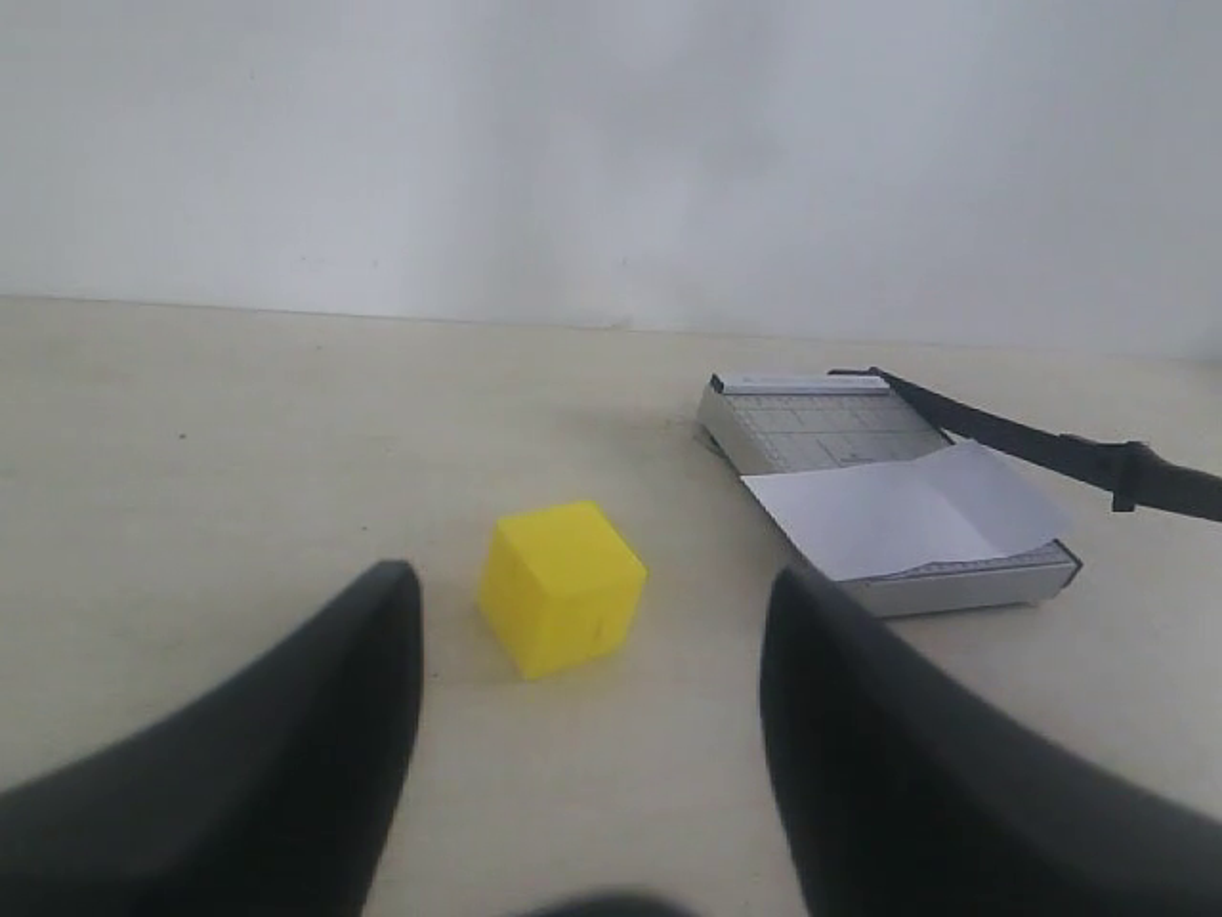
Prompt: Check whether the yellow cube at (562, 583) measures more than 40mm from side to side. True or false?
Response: true

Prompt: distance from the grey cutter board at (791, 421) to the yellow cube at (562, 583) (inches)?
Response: ~11.8in

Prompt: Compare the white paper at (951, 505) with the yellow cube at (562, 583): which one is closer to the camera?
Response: the yellow cube

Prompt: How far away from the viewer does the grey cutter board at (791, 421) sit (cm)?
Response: ~69.2cm

